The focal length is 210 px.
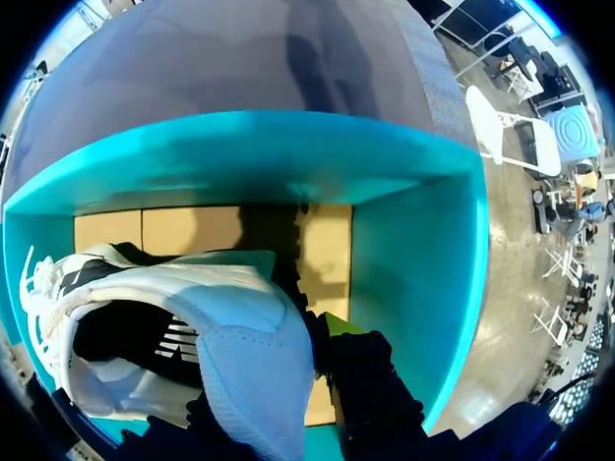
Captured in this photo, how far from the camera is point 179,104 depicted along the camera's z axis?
0.552ft

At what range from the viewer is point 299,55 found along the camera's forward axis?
0.616ft

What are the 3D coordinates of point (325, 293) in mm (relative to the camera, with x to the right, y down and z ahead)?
(16, 58, 187)

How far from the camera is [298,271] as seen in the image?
183 mm

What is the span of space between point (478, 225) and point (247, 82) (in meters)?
0.240

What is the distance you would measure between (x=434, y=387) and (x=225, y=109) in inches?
10.67

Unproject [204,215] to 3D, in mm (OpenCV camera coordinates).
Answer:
(-93, -14, 171)

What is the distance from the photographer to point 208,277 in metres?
0.075

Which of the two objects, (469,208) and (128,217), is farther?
(128,217)

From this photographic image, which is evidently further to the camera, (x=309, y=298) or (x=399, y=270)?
(x=309, y=298)

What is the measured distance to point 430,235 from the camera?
0.086 m

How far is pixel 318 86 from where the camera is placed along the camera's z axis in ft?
0.625

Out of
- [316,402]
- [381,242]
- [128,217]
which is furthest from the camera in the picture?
[316,402]

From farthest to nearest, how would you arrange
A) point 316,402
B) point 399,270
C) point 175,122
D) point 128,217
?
point 316,402, point 128,217, point 399,270, point 175,122

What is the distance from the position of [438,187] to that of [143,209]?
9.42 inches

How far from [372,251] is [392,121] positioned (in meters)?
0.159

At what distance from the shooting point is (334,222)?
188 millimetres

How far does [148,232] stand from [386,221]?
212mm

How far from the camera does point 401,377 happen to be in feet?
0.296

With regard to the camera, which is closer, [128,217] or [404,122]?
[128,217]

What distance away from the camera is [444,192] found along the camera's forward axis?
7.5 centimetres

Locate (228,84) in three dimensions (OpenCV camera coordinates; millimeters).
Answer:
(-86, -163, 176)

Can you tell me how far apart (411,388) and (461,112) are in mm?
376
